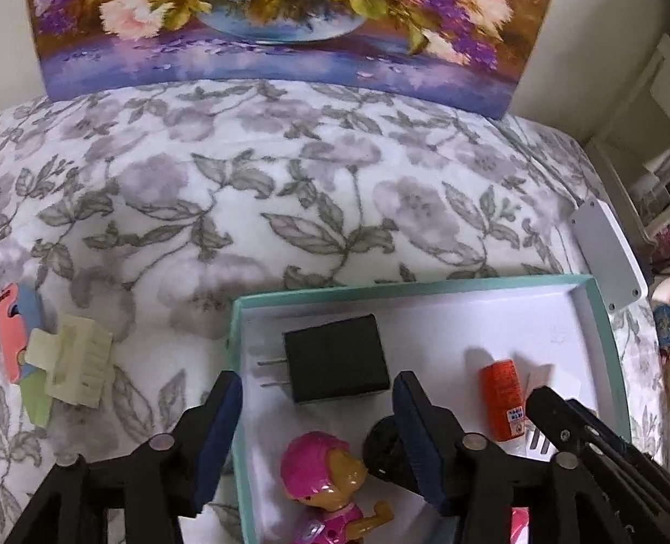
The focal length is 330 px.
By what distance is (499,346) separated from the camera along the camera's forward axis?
0.704 ft

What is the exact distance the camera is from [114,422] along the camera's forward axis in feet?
0.498

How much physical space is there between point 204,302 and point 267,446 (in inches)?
3.73

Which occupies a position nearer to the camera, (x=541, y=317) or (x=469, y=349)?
(x=469, y=349)

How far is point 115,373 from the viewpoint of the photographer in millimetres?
165

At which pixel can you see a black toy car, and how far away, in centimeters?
(383, 449), 15.0 centimeters

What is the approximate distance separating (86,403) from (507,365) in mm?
258

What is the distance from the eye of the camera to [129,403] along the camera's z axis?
0.159 m

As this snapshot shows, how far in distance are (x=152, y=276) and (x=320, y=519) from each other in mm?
177

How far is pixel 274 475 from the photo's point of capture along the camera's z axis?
156mm

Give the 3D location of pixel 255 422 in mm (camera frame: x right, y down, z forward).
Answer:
(-43, 83, 168)

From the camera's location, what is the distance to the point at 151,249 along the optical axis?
0.675 feet

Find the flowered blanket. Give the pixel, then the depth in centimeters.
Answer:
(261, 180), 24.4 centimeters

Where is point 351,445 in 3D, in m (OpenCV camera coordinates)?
(0.011, 0.097, 0.171)

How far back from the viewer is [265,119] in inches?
11.03

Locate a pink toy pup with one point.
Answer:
(325, 495)

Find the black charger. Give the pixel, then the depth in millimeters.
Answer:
(335, 357), 166 millimeters

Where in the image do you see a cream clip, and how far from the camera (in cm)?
(72, 360), 13.8 cm

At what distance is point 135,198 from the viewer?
0.723 ft

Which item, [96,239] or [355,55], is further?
[355,55]

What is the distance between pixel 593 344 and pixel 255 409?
11.01 inches

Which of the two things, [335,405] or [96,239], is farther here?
[96,239]
